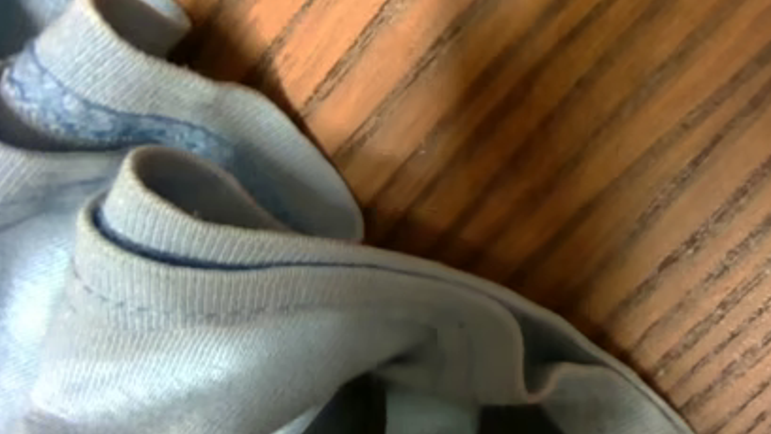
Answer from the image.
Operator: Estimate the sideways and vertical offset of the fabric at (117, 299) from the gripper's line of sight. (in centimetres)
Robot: Approximately 4.0cm left and 2.5cm up.
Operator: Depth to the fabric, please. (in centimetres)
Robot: About 7.8cm.
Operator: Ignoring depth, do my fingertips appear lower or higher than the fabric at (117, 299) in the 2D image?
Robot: In the 2D image, the fingertips appear lower than the fabric at (117, 299).
